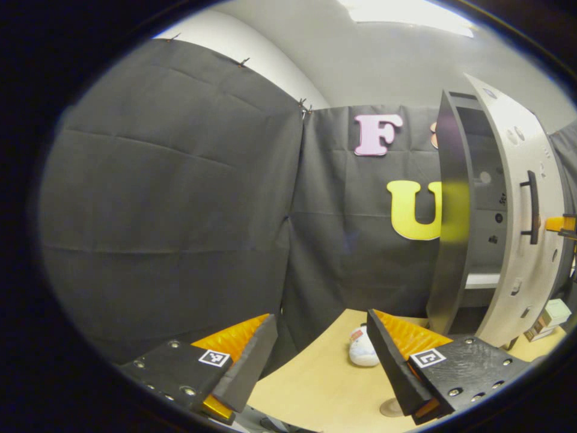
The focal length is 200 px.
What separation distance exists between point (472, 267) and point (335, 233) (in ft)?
2.306

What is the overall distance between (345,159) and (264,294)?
3.125 feet

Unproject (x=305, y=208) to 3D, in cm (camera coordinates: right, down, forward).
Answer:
(9.4, -5.1, 106.6)

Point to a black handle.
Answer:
[534, 207]

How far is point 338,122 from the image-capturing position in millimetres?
1105

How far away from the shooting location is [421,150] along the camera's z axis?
0.826m

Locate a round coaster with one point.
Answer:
(389,408)

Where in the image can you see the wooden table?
(323, 385)

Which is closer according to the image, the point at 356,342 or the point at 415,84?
the point at 356,342

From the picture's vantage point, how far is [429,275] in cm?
69.6

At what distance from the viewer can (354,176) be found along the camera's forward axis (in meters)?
0.986

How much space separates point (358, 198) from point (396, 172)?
0.886 feet

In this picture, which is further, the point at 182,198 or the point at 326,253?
the point at 326,253

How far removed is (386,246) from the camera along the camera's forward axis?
33.10 inches

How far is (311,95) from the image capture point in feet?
6.858

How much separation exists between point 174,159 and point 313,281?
0.943m

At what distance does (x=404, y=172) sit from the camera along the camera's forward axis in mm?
858

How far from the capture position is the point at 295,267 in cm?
104.7

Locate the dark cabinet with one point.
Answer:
(449, 228)

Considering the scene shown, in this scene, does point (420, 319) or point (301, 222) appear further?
point (301, 222)

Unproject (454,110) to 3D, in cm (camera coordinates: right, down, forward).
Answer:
(46.5, -37.0, 31.8)
